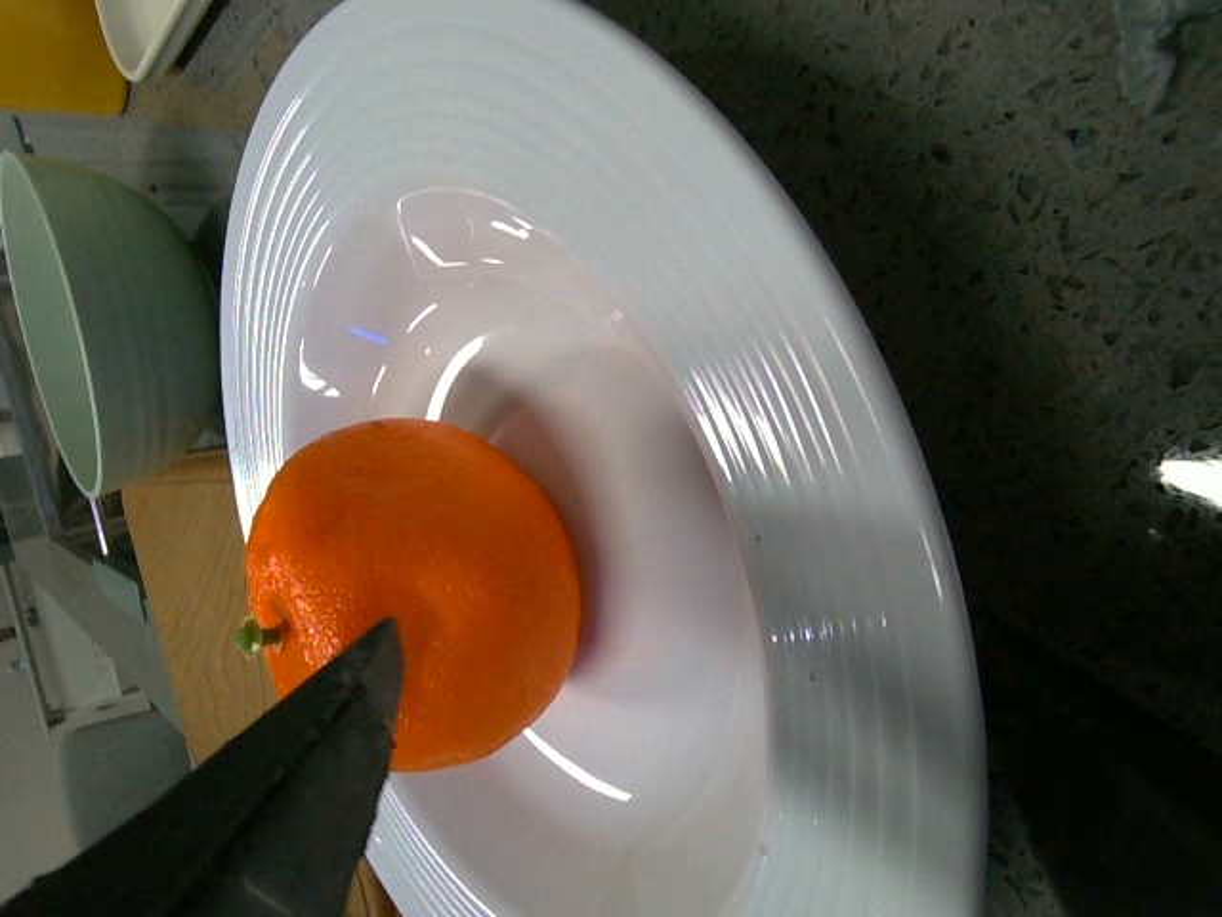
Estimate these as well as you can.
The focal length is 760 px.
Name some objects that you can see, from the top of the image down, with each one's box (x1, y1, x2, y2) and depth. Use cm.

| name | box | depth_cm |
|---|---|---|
| white plate | [221, 0, 985, 917] | 13.4 |
| pale green cup | [0, 151, 220, 497] | 25.6 |
| wooden board | [122, 451, 397, 917] | 38.4 |

